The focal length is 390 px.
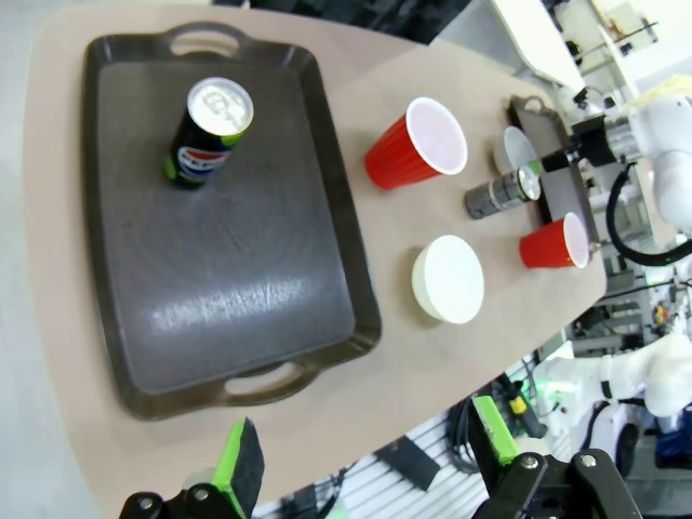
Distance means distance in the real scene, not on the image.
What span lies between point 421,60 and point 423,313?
1.514 ft

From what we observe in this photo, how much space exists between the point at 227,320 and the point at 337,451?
195mm

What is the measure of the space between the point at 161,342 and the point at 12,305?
147 mm

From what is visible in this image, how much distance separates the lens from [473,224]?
0.622m

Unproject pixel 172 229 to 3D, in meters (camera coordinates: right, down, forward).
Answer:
(-0.159, -0.037, 0.355)

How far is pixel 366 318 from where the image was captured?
44.8cm

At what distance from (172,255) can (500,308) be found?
0.512 meters

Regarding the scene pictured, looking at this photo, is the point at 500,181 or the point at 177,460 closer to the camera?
the point at 177,460

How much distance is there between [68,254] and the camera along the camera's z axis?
29.3 cm

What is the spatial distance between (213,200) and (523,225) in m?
0.592

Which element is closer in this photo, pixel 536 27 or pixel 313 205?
pixel 313 205

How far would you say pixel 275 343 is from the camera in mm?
397

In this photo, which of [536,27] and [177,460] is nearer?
[177,460]

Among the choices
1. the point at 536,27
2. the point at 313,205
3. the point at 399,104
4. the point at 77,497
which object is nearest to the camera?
the point at 77,497

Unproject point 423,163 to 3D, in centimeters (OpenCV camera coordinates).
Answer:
(9.6, -11.7, 42.4)

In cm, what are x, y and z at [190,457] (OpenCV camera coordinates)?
(-14.0, 18.1, 32.7)

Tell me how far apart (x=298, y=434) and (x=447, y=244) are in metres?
0.309

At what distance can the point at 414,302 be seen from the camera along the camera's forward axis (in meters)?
0.520

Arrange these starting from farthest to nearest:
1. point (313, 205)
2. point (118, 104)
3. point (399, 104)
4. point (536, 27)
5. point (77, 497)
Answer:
1. point (536, 27)
2. point (399, 104)
3. point (313, 205)
4. point (118, 104)
5. point (77, 497)

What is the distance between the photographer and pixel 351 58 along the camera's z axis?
0.556 meters

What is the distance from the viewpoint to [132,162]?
339 mm

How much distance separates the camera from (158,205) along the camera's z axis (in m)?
0.350

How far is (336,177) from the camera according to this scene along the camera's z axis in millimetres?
455
